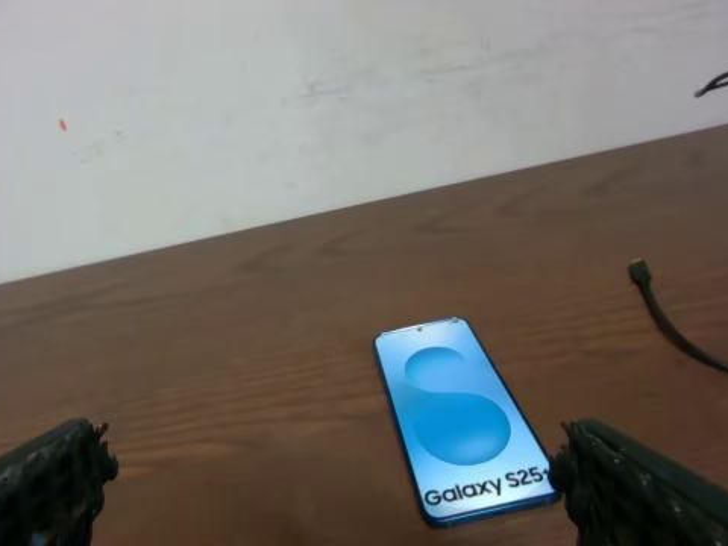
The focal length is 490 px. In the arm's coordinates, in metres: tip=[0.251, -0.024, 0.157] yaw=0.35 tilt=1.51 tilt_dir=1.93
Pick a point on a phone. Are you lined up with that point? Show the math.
Phone: pixel (472, 448)
Going straight down, the gripper lands: below the image
Error right in the image ≈ 0.059 m
Error up in the image ≈ 0.126 m
Image right, in the arm's axes = (cos(yaw), sin(yaw)) = (cos(0.35), sin(0.35)) = (0.939, 0.343)
Image up, in the arm's axes = (-sin(yaw), cos(yaw)) = (-0.343, 0.939)
Move = error right · image right + error up · image up = 0.059 · (0.939, 0.343) + 0.126 · (-0.343, 0.939) = (0.012, 0.139) m
Goal = tip + move = (0.251, -0.024) + (0.012, 0.139) = (0.263, 0.115) m
Length of the move = √(0.012² + 0.139²) = 0.140 m
Lined up (within 0.02 m)? 0.140 ≥ 0.02, so no
